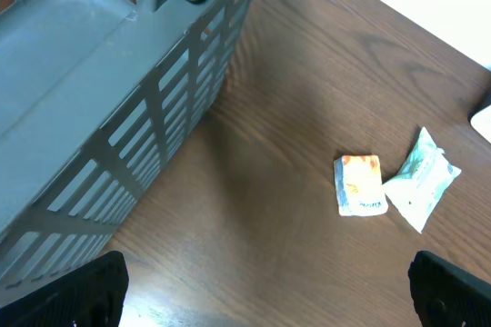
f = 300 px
Q: By how much, and which way, is the grey slatted basket located at column 116, row 94 off to the side of the gripper? Reply in plain English.
A: Best guess: 4.3 centimeters left.
Q: How far must the fingertips go to be at the yellow snack packet located at column 361, row 200? Reply in plain English.
A: That's about 29.2 centimeters.
Q: What distance along the pointing axis separates the jaws from the grey slatted basket located at column 116, row 94? Reply in plain English.
A: Roughly 1.7 centimeters.
